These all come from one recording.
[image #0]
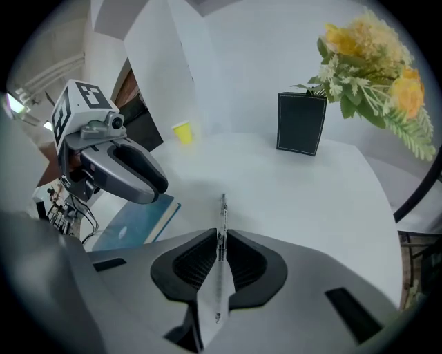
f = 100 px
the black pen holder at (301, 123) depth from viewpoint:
15 cm
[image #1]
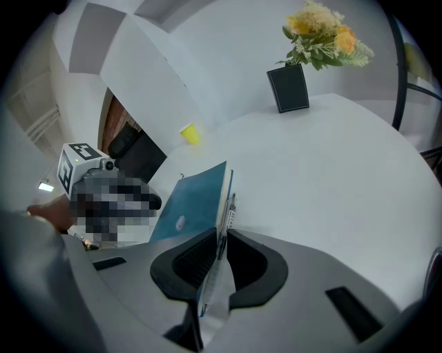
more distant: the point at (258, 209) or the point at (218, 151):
the point at (218, 151)
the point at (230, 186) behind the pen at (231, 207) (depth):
3 cm
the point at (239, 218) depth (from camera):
12 cm
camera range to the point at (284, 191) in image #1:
11 cm
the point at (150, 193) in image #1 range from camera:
15 cm
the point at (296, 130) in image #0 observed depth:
17 cm
